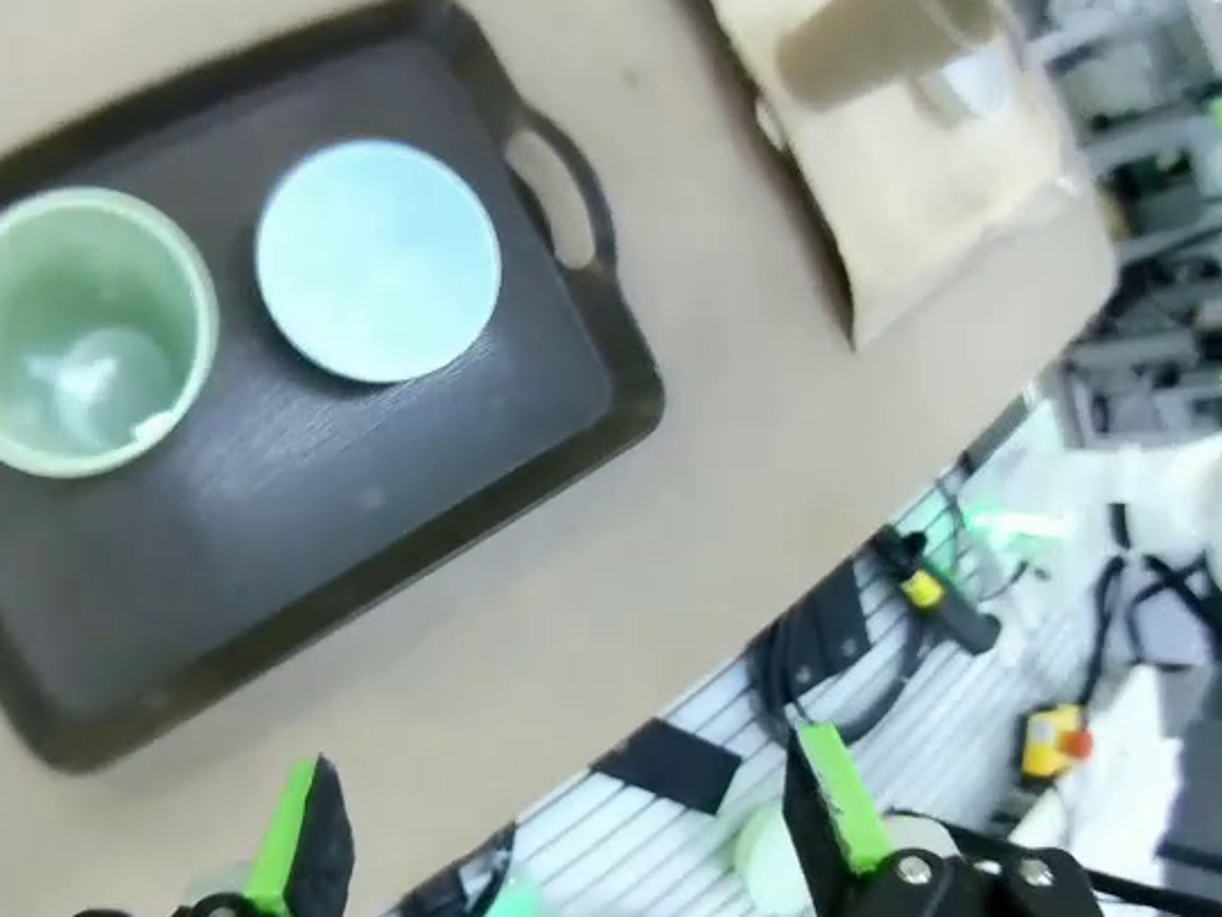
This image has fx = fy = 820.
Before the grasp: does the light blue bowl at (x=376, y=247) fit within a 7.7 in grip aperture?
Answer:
Yes.
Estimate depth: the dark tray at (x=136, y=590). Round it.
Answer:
15 in.
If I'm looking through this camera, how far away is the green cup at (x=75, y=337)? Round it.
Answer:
14 in.
